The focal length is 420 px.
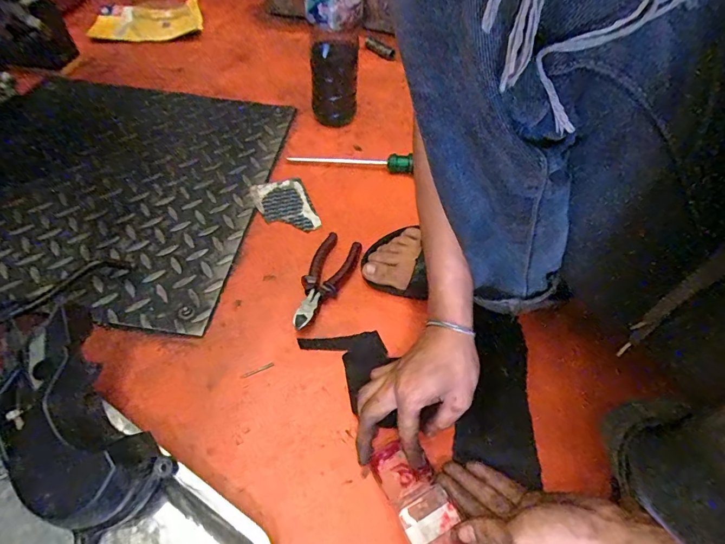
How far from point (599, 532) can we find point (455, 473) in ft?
0.42

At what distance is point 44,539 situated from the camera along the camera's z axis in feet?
1.25

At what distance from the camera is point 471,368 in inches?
15.26

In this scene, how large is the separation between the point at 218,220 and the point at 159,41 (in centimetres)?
67.7

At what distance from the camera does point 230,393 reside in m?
0.47

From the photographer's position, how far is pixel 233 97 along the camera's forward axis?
841 millimetres

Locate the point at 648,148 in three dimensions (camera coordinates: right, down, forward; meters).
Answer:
(0.151, -0.065, 0.220)

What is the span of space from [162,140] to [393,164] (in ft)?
1.34

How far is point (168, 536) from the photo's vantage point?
1.268ft

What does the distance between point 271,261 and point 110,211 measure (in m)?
0.27

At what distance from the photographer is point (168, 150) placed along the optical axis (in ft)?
2.32

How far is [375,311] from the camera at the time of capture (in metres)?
0.54

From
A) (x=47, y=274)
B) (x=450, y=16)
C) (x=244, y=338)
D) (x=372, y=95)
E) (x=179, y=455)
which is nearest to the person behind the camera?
(x=450, y=16)

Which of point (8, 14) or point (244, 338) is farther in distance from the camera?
point (8, 14)

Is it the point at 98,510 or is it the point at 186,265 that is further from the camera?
the point at 186,265

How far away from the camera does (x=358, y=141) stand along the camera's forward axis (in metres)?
0.75

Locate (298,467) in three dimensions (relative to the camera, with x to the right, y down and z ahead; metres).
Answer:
(-0.065, 0.199, 0.424)

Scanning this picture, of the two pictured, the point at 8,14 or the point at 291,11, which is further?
the point at 291,11

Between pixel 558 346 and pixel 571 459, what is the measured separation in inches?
4.96

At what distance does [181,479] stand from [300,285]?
258 millimetres

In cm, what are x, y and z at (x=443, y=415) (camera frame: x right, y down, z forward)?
(7.8, 13.8, 40.0)

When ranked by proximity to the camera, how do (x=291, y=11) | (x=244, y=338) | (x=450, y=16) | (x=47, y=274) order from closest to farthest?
1. (x=450, y=16)
2. (x=244, y=338)
3. (x=47, y=274)
4. (x=291, y=11)

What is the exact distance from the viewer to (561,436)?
17.91 inches
